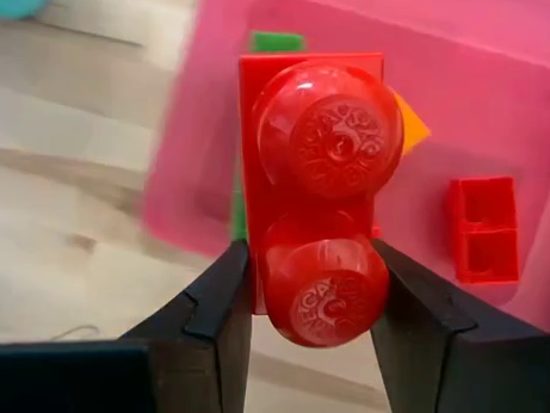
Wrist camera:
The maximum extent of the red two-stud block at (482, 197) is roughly 2.4 in.
